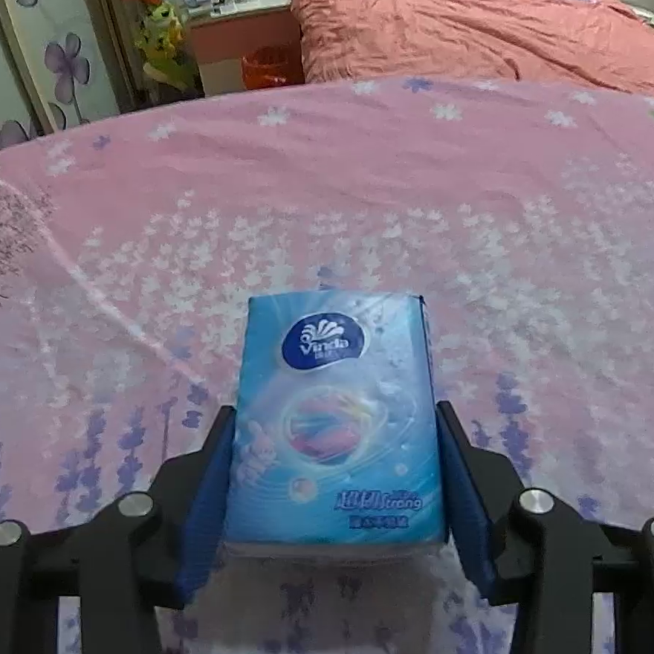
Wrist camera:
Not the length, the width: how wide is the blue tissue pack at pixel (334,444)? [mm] Approx. 46 mm
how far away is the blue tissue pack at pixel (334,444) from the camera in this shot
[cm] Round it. Approx. 10 cm
